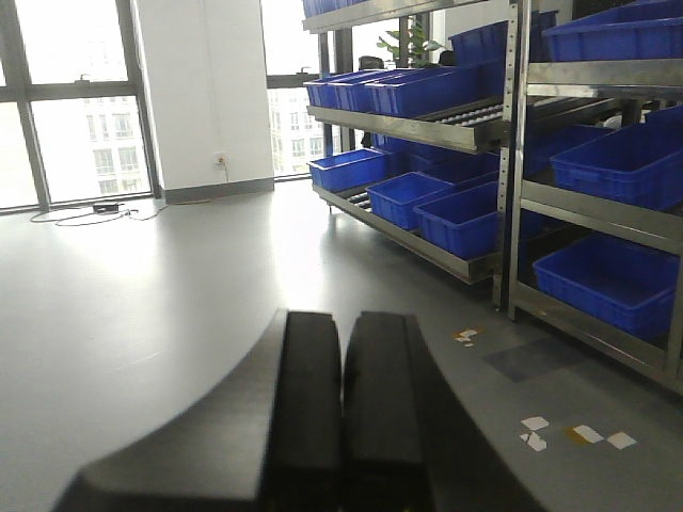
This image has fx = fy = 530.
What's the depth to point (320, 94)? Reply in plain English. Somewhere near 3.18 metres.
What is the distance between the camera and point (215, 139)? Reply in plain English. It's roughly 4.12 metres from the lens.
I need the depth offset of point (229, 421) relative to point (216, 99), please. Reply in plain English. About -4.00 metres.
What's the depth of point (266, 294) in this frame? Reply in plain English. It's about 2.40 metres away.
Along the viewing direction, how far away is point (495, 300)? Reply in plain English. I'd say 2.12 metres.
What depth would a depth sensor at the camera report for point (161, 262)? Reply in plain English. 2.88 metres.
